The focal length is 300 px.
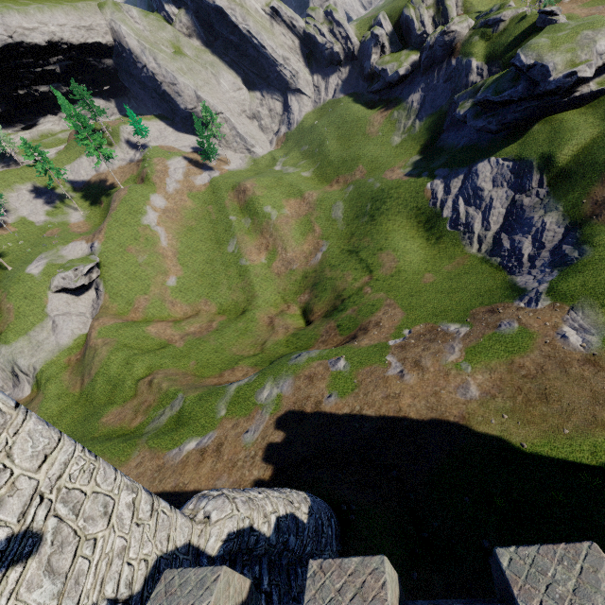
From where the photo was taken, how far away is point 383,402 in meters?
21.7

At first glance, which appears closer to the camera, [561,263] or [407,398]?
[407,398]

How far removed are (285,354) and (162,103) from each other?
2665 inches

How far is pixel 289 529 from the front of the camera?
11.2 metres

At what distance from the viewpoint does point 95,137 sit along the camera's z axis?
52438 mm

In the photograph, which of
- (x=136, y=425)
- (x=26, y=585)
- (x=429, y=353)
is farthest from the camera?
(x=136, y=425)

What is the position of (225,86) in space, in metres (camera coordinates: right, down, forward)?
(-17.30, -48.51, 67.94)

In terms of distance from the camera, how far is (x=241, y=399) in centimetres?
2653

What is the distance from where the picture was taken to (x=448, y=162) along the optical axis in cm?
4144

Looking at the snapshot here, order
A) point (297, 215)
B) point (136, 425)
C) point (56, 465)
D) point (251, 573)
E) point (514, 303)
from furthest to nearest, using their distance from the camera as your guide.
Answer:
point (297, 215), point (136, 425), point (514, 303), point (251, 573), point (56, 465)

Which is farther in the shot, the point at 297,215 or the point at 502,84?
the point at 297,215

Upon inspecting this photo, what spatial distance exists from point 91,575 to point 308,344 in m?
30.2

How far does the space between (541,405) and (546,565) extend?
17396mm

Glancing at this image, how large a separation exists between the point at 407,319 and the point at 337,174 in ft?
121

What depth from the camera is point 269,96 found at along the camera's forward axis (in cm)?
7100

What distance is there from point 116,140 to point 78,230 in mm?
23166

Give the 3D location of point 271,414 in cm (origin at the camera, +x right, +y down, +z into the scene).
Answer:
(-245, 895, 2416)

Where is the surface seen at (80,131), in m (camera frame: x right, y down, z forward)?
(-37.01, -28.49, 50.50)

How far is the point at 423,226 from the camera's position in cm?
4147

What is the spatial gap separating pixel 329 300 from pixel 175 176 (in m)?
42.7

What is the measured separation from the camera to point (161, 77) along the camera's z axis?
6378 cm

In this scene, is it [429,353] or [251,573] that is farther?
[429,353]

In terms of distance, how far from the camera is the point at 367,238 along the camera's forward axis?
4406 cm
